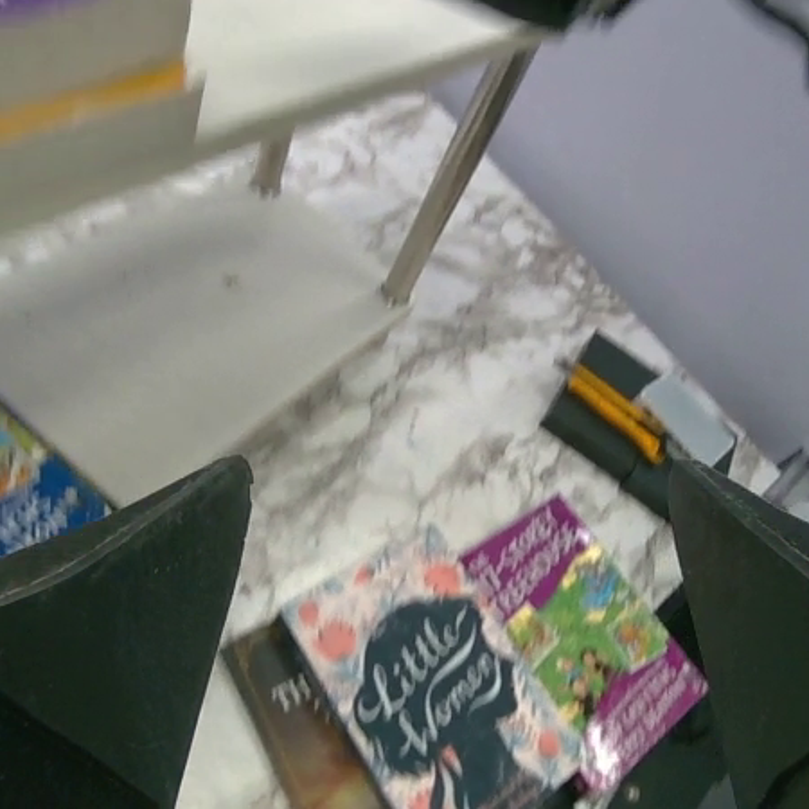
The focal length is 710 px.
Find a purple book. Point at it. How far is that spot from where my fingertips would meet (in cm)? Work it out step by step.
Where the fingertips would meet: at (459, 475), depth ≈ 14.9 cm
Purple book: at (606, 660), depth ≈ 55.2 cm
Forward = object depth − fingertip depth = 55.2 − 14.9 = 40.3 cm
Right of the fingertips ≈ 9.7 cm
Down from the fingertips ≈ 19.7 cm
Total distance = √(forward² + right² + down²) = √(40.3² + 9.7² + 19.7²) = 45.9 cm
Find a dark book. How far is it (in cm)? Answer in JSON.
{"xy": [315, 763], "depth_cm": 44.2}
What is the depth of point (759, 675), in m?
0.101
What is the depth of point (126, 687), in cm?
9.8
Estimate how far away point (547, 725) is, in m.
0.485
